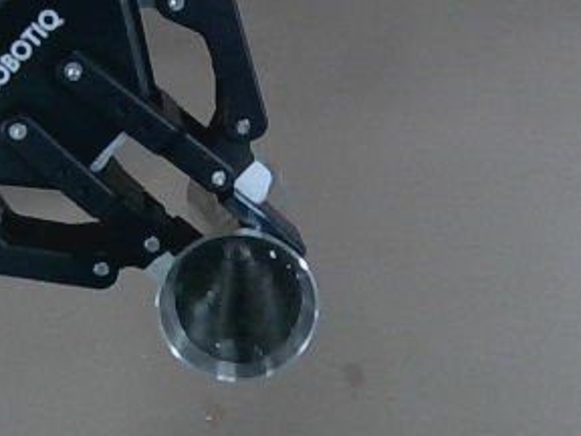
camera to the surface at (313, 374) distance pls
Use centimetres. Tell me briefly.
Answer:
Its depth is about 48.8 centimeters.
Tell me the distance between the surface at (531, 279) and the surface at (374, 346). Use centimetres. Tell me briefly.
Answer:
Close to 9.0 centimeters.
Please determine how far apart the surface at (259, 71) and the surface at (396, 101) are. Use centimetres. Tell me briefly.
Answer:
The distance is about 7.2 centimeters.
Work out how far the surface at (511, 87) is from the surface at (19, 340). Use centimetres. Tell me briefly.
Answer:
28.6 centimeters
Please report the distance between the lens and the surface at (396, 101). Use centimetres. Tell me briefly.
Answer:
The camera is 48.3 centimeters from the surface at (396, 101).
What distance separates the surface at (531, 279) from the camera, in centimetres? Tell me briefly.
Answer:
The camera is 48.9 centimeters from the surface at (531, 279).
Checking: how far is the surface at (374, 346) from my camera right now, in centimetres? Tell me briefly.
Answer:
Close to 48.8 centimeters.
